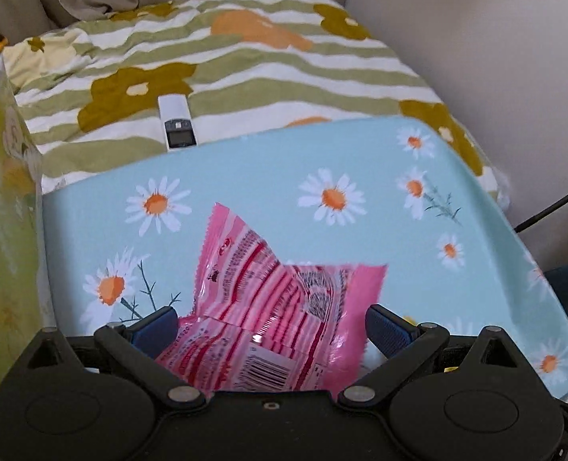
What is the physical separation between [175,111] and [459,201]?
0.488m

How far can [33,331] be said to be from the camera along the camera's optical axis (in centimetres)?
11.2

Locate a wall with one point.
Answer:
(495,44)

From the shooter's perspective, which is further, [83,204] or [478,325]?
[478,325]

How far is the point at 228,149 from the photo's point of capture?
10.06 inches

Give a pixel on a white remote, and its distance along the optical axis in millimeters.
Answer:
(177, 122), 486 millimeters

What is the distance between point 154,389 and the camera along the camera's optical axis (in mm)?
59

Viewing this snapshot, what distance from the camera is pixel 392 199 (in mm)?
267

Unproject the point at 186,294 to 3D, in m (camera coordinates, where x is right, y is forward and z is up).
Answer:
(-0.065, 0.188, -0.043)

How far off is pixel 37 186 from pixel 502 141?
108.0cm

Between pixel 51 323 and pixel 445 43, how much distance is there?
1.196 metres

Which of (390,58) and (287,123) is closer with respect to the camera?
(287,123)

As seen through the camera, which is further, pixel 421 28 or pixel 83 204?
pixel 421 28

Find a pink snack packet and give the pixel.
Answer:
[275,307]

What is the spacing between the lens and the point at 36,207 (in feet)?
0.560

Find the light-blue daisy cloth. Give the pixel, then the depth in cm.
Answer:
[259, 176], 24.7 cm

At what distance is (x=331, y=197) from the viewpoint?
253 millimetres

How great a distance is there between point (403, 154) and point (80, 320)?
0.340 m

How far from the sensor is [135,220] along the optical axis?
0.205 metres

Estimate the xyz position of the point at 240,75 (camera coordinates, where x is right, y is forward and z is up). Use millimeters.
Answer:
(-86, 551, 323)

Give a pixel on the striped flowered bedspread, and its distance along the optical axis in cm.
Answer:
[234, 61], 57.1 cm

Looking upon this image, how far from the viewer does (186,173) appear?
0.233m
